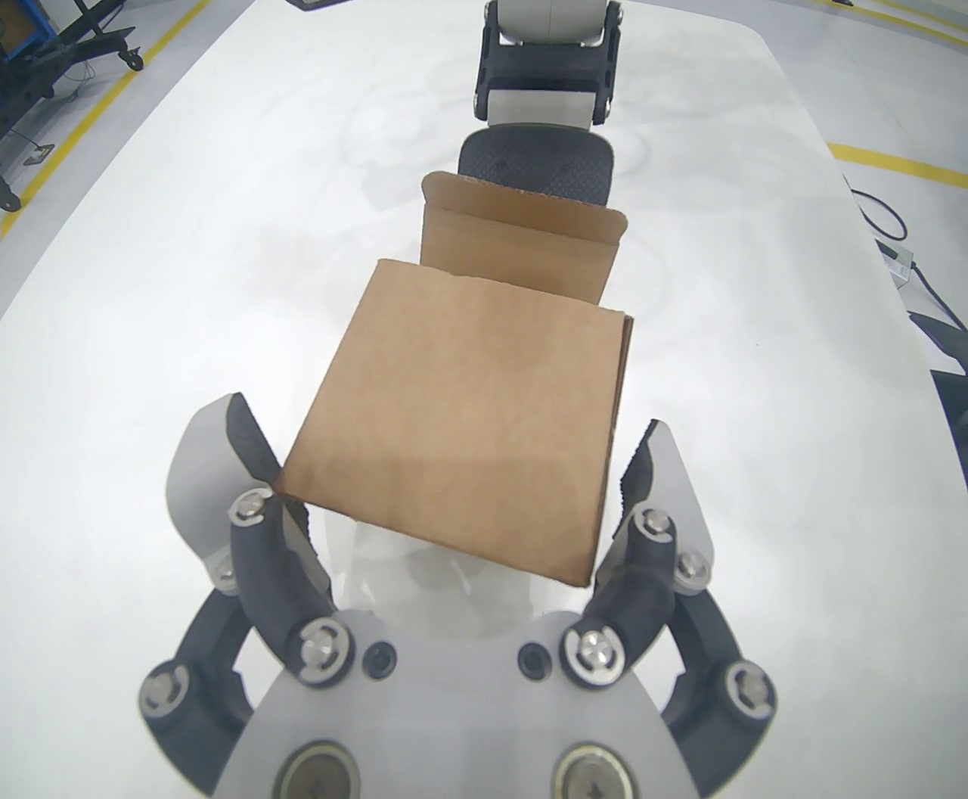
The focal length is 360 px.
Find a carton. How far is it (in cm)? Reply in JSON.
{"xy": [472, 354], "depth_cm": 10.8}
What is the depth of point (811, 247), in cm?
23.6
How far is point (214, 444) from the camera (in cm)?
8.4
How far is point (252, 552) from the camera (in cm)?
7.1
